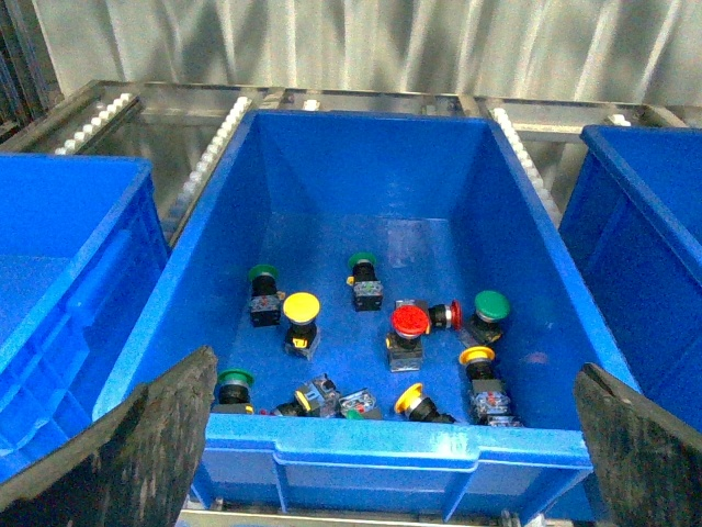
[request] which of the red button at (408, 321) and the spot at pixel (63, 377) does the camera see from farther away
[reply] The red button at (408, 321).
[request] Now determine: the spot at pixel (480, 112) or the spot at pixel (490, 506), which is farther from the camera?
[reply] The spot at pixel (480, 112).
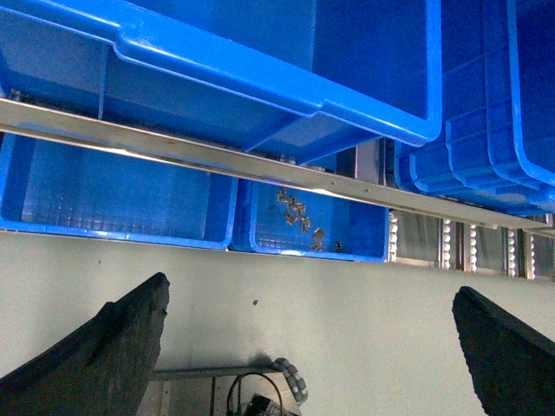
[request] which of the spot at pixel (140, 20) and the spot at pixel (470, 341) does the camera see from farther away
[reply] The spot at pixel (140, 20).
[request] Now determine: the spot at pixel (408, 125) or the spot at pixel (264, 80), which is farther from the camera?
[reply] The spot at pixel (408, 125).
